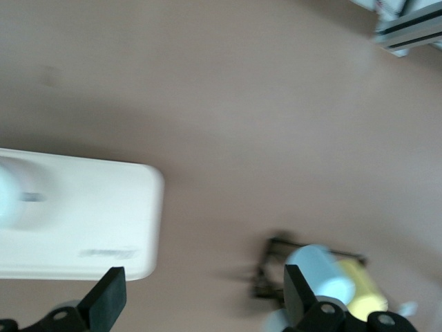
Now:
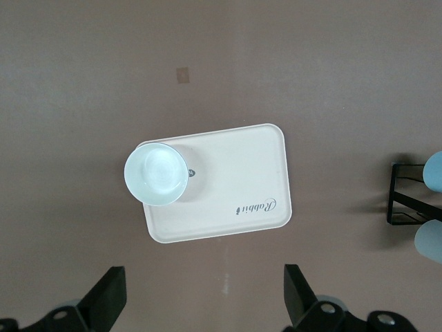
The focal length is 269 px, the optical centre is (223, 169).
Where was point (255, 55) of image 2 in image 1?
[150, 81]
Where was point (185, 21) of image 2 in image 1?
[68, 7]
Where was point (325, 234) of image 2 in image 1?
[185, 295]
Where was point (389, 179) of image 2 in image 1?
[263, 252]
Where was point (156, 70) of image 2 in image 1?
[11, 56]
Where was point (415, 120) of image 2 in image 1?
[302, 200]
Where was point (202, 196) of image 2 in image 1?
[44, 228]
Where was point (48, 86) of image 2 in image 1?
out of view
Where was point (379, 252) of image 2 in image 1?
[236, 320]
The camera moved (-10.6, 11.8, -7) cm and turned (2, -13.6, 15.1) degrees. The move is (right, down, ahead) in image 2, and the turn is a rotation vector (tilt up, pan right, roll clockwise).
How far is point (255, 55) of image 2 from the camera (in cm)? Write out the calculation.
Match in image 1: (150, 81)
Lens distortion: small
With the camera's turn undone = (150, 81) rotated by (-2, 13.6, -15.1) degrees = (197, 107)
Disparity in x = 197 - 255 = -58 px
Pixels from centre = 197 - 223 = -26 px
Depth = (focal length * move right - pixels from centre * move ahead) / disparity = (269 * (-10.6) - (-26) * (-7)) / (-58) = (-2851.4 - 182) / (-58) = -3033.4 / (-58) = 52.3 cm
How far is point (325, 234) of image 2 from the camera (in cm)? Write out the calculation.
Match in image 1: (185, 295)
Lens distortion: small
With the camera's turn undone = (185, 295) rotated by (-2, 13.6, -15.1) degrees = (285, 305)
Disparity in y = 305 - 234 = 71 px
Pixels from centre = 305 - 169 = 136 px
Depth = (focal length * move down - pixels from centre * move ahead) / disparity = (269 * 11.8 - 136 * (-7)) / 71 = (3174.2 - (-952)) / 71 = 4126.2 / 71 = 58.1 cm
